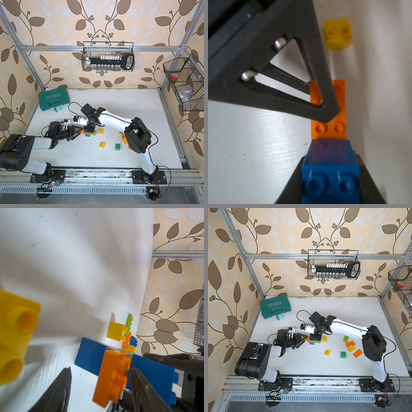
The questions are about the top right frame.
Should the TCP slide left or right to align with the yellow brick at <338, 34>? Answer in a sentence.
The yellow brick at <338, 34> is positioned to the gripper's right.
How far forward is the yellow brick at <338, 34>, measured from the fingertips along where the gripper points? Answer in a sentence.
In the pointing direction, the distance still to close between the jaws and the yellow brick at <338, 34> is 10 cm.
